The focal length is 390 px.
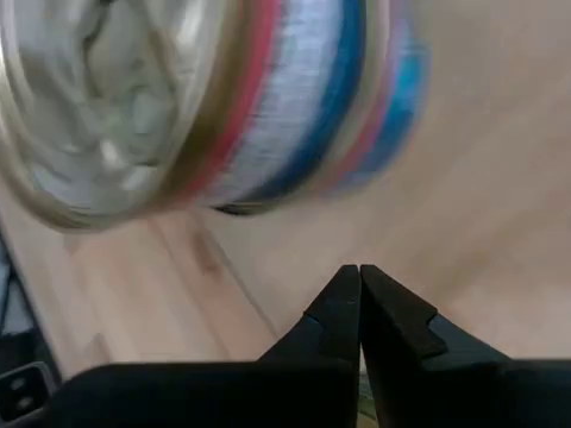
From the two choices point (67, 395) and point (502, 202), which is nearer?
point (67, 395)

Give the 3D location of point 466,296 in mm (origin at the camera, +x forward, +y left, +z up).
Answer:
(157, -77, -35)

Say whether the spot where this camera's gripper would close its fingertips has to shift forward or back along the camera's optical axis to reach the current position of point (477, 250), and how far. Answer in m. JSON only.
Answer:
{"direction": "forward", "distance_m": 0.045}

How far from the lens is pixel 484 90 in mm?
145

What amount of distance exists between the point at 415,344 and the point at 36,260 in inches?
16.98

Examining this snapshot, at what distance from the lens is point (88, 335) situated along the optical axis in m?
0.35

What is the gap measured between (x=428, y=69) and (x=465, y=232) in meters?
0.07

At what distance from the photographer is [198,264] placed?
25.9 centimetres

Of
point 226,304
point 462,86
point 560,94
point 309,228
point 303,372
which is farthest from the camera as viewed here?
point 226,304

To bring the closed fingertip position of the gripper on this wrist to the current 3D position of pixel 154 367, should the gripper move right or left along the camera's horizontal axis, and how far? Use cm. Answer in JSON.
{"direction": "left", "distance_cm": 3.5}

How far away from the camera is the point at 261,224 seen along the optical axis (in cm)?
22.3

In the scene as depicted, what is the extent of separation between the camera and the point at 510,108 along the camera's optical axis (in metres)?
0.14

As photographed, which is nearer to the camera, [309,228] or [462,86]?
[462,86]

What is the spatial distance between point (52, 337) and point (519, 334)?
41.1 centimetres

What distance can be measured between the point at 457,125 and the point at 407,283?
0.07m

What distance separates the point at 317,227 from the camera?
200 mm

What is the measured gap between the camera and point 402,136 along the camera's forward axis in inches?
6.54

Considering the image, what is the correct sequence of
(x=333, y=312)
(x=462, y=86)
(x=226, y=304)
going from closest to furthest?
(x=333, y=312), (x=462, y=86), (x=226, y=304)

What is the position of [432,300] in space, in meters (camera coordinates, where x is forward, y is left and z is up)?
(0.166, -0.065, -0.038)

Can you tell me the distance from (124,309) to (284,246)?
17.2 centimetres

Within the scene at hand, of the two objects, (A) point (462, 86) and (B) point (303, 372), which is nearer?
(B) point (303, 372)

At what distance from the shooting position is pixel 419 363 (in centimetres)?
5.7

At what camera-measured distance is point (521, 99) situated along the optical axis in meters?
0.14

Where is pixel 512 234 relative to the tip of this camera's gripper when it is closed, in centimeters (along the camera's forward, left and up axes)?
(3.7, -6.7, 1.1)

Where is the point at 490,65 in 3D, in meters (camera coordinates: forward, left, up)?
(0.143, -0.080, 0.058)

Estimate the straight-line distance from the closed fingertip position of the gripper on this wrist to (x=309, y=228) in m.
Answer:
0.10

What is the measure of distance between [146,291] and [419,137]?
22.6 cm
